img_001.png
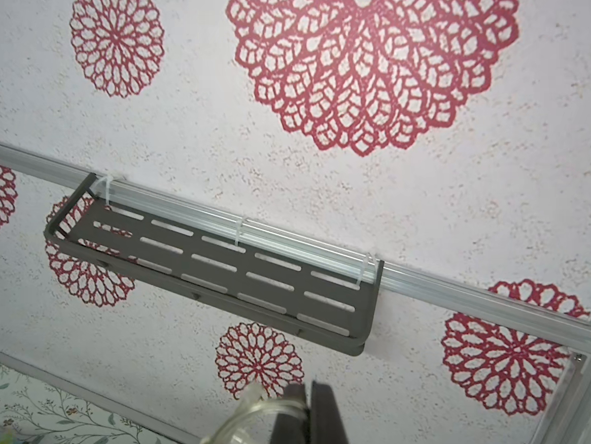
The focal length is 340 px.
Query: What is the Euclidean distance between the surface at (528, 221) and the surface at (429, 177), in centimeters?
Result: 14.0
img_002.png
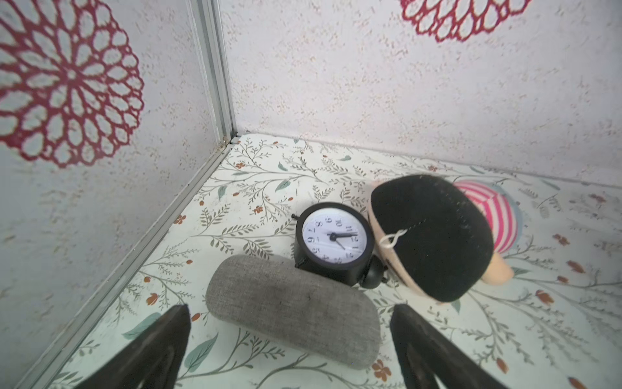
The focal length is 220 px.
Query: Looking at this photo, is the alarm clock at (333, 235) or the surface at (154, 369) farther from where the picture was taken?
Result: alarm clock at (333, 235)
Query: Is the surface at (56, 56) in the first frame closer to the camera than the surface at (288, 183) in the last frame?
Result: No
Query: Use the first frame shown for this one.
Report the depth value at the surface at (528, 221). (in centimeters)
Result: 44.5
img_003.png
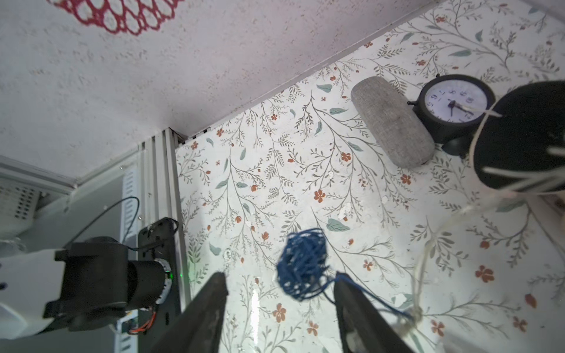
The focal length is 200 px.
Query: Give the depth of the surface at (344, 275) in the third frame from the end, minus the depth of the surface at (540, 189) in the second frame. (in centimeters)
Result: 16.6
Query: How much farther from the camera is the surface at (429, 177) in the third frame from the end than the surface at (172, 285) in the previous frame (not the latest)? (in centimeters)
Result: 22.7
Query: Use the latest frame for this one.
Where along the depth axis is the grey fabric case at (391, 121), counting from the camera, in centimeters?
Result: 29.3
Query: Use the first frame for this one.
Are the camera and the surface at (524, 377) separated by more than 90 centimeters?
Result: No
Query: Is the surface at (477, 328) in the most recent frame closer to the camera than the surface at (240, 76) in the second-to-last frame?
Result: Yes
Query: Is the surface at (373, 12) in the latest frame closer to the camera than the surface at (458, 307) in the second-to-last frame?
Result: No
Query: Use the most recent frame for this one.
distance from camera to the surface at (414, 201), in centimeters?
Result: 27.7
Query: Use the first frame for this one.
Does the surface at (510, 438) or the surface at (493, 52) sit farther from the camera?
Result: surface at (510, 438)
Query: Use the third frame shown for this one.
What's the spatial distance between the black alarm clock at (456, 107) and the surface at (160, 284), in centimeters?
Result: 49.7
